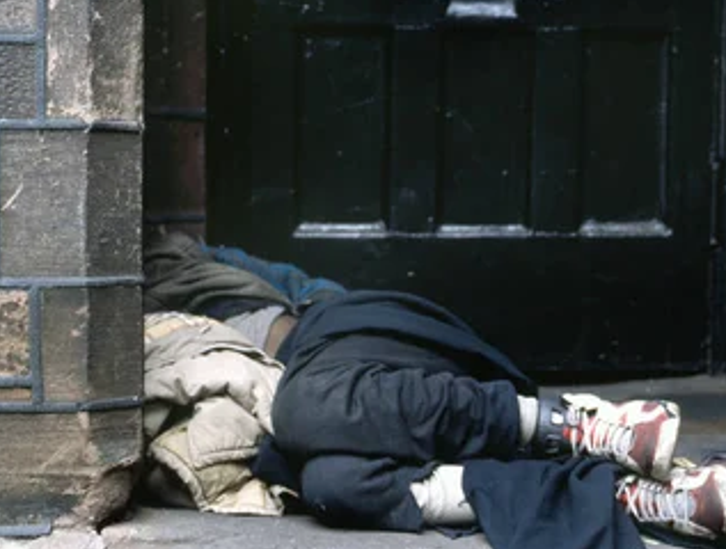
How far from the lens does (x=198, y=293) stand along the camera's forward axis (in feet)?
14.4

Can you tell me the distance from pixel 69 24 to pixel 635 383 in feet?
6.60

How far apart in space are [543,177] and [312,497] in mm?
1426

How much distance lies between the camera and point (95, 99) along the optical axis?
359cm

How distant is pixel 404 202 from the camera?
482 centimetres

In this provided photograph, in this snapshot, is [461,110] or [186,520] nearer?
[186,520]

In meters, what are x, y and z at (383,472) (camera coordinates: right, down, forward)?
(0.04, 0.39, 3.73)

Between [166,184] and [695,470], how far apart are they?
5.21ft

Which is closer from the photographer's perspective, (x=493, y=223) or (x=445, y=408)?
(x=445, y=408)

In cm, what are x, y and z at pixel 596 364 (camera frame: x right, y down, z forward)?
(61, 24, 492)

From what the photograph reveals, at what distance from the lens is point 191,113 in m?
4.64

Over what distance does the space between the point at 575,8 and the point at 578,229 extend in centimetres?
57

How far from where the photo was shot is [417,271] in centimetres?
484

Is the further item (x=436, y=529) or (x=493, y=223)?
(x=493, y=223)

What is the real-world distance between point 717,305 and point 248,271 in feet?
4.17

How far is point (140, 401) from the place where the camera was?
3.74 metres

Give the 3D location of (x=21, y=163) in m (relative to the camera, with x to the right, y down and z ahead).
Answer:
(-0.64, -0.21, 3.58)

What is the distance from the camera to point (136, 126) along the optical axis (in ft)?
12.0

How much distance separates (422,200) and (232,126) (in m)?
0.51

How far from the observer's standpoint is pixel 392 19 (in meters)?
4.78

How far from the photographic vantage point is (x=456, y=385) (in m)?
3.81
